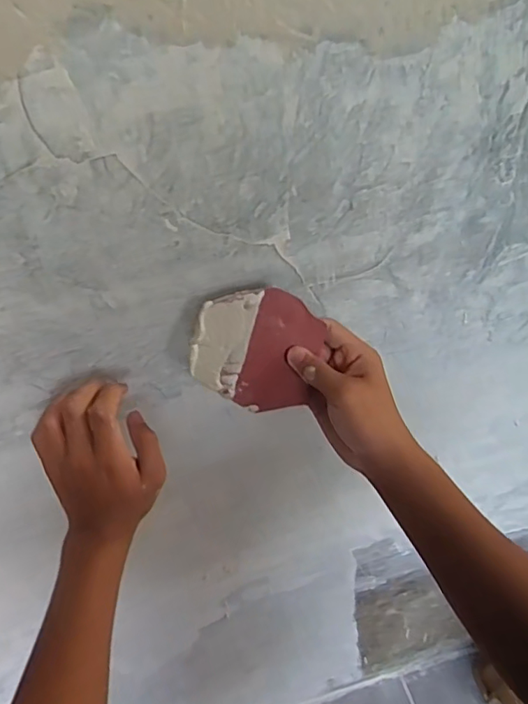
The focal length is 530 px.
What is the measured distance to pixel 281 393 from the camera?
17.27 inches

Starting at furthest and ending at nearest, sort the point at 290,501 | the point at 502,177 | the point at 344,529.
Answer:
the point at 344,529
the point at 290,501
the point at 502,177

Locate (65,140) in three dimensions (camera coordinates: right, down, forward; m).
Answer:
(-0.122, -0.130, 0.328)

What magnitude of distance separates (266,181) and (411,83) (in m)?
0.116

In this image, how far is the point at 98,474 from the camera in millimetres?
413

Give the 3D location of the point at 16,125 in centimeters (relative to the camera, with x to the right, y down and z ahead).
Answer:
(-14.6, -13.4, 31.4)

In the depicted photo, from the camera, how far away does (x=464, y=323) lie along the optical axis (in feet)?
1.712

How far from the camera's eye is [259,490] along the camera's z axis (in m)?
0.628

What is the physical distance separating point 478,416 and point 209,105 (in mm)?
486

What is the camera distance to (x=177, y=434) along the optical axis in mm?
531

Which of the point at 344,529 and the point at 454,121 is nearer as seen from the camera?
the point at 454,121

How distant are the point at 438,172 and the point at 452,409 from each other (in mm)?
307

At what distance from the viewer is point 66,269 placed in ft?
1.260

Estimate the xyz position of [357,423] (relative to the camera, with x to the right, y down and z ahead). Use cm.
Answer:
(7.0, 5.3, 39.8)

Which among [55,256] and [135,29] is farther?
[55,256]

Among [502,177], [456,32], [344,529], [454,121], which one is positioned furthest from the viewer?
[344,529]

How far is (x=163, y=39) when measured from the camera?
1.001 ft

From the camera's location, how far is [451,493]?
0.408 m

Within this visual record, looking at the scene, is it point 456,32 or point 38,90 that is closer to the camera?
point 38,90

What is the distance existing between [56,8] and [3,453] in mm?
364

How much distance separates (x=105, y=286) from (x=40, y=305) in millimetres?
50

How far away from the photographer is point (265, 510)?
674 mm

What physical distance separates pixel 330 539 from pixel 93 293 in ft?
1.732
